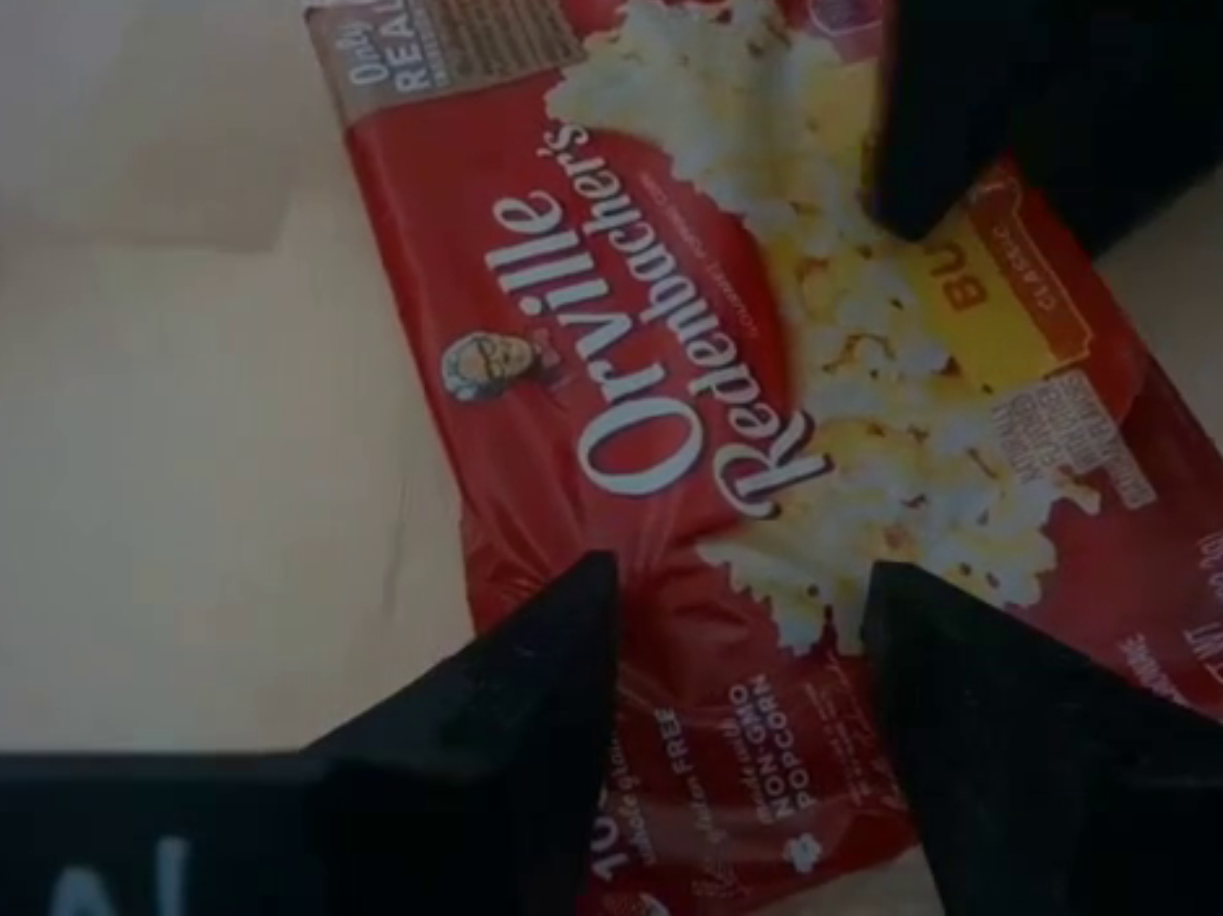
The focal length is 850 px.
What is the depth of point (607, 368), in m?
0.11
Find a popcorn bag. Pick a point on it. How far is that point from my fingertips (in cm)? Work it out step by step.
Where the fingertips would meet: pixel (757, 603), depth: about 11.0 cm
Popcorn bag: pixel (763, 396), depth: about 10.8 cm
Forward = object depth - fingertip depth = 10.8 - 11.0 = -0.2 cm
Right of the fingertips: about 0.1 cm
Down from the fingertips: about -2.7 cm
Straight-line distance = sqrt(forward^2 + right^2 + down^2) = sqrt((-0.2)^2 + 0.1^2 + (-2.7)^2) = 2.7 cm
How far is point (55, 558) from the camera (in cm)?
10.7
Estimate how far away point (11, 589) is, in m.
0.10
